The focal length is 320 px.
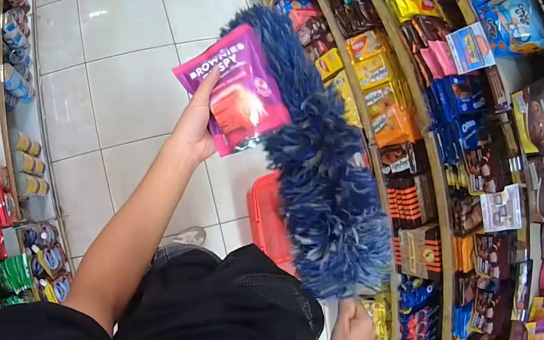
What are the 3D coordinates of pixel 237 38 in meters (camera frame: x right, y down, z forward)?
(-0.039, -0.183, 0.417)

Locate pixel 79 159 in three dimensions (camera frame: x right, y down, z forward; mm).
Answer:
(-724, -49, 1053)

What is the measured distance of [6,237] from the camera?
0.624 meters

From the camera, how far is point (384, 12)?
770 mm

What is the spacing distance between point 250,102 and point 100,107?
3.171 feet

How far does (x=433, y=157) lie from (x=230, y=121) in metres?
0.602

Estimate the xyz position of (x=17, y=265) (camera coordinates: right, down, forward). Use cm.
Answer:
(-61.1, 23.2, 57.2)

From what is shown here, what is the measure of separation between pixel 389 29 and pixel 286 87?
0.566m

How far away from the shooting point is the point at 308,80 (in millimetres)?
406

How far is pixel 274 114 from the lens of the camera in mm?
396

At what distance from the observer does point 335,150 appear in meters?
0.395

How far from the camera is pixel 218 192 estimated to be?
124.7 centimetres

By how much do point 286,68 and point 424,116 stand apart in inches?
20.78

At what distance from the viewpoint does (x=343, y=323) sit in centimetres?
42.2

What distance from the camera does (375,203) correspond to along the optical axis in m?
0.406

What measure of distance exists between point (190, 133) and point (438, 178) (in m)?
0.658

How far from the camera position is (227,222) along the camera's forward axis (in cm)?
125.2
